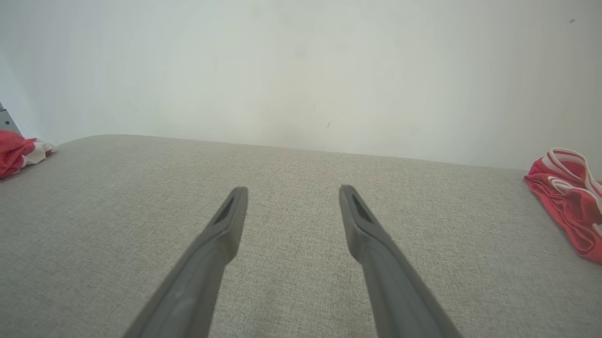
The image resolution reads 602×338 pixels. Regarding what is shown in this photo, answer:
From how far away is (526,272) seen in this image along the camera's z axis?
0.17 meters

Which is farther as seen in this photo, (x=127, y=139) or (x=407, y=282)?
(x=127, y=139)

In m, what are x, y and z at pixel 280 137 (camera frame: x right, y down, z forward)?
(-0.049, -0.121, 0.567)

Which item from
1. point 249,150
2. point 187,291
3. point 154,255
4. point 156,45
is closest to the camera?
point 187,291

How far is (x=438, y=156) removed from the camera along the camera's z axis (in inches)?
19.05

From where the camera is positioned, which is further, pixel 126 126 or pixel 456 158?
pixel 126 126

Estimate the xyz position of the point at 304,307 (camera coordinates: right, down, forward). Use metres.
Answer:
(0.003, 0.080, 0.150)

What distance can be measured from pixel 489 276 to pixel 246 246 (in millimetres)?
188

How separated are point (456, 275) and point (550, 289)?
0.07 metres

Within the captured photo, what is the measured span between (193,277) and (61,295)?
18.5 centimetres

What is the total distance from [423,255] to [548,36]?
1.513 ft

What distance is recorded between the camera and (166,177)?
0.29m

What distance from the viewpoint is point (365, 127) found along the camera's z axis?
0.50 meters

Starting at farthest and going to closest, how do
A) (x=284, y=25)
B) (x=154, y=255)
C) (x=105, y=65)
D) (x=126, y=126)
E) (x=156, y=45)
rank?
1. (x=126, y=126)
2. (x=105, y=65)
3. (x=156, y=45)
4. (x=284, y=25)
5. (x=154, y=255)

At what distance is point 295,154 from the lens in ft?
1.22

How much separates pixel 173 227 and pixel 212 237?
0.16 m

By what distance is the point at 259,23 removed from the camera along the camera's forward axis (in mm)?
463

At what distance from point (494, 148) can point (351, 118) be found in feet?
0.95

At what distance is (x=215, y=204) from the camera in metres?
0.24

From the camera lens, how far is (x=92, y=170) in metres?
0.33

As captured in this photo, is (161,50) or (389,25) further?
(161,50)

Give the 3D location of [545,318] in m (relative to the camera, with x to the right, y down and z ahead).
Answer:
(0.157, 0.086, 0.137)

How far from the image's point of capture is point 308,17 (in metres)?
0.43
